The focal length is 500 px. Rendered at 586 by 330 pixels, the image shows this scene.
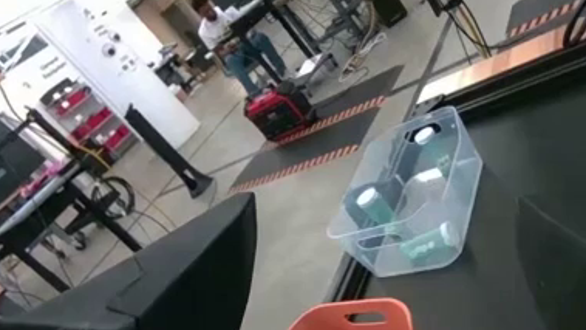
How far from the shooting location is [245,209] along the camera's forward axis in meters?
0.098

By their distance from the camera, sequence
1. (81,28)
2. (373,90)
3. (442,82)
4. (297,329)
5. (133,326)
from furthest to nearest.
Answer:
(81,28), (373,90), (442,82), (297,329), (133,326)

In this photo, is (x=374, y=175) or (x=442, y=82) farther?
(x=442, y=82)

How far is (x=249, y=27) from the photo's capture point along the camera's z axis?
174.22 inches

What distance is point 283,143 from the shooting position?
4024 mm

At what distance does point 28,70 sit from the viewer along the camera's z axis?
4690 millimetres

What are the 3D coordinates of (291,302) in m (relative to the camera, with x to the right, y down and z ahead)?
(0.001, 0.603, 2.268)

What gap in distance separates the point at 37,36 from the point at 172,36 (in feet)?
4.107

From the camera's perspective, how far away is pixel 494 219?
52.5 cm

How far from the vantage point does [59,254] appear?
172.09 inches

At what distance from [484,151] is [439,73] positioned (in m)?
2.578

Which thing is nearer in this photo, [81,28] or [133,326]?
[133,326]

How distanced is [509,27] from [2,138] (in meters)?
3.015

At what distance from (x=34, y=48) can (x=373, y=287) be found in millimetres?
4943

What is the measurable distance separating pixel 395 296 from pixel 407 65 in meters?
3.191

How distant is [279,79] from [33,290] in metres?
2.502

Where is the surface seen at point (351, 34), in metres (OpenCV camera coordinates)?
(0.594, -1.302, 4.908)

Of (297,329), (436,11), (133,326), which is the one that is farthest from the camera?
(436,11)

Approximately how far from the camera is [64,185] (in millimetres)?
3054

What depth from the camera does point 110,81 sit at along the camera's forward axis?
4.869 meters

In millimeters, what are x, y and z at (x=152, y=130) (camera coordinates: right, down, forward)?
(-1199, -302, 4445)

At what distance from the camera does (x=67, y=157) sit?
3.280 metres

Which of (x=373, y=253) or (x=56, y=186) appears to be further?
(x=56, y=186)
